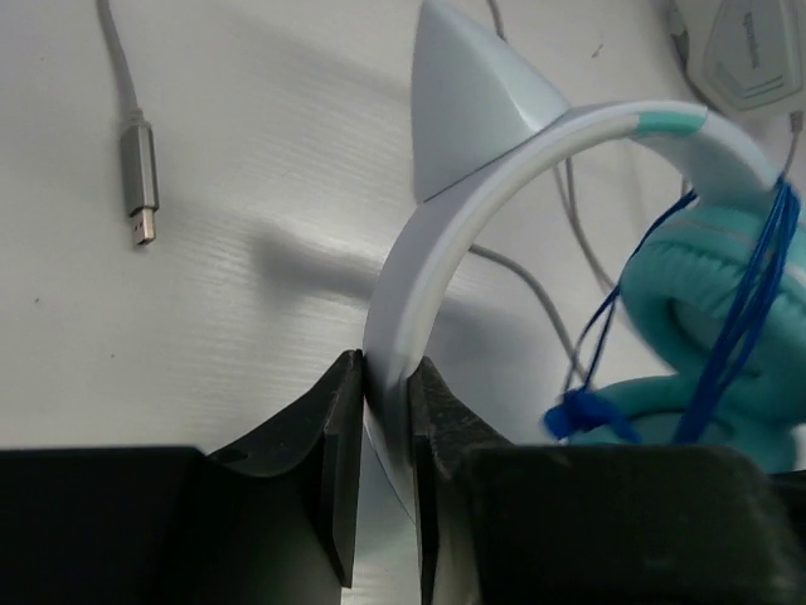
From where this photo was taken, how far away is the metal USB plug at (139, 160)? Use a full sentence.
The metal USB plug at (139, 160) lies at roughly 7.5 inches from the camera.
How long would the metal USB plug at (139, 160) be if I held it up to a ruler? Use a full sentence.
The span of the metal USB plug at (139, 160) along its longest direction is 2.0 inches.
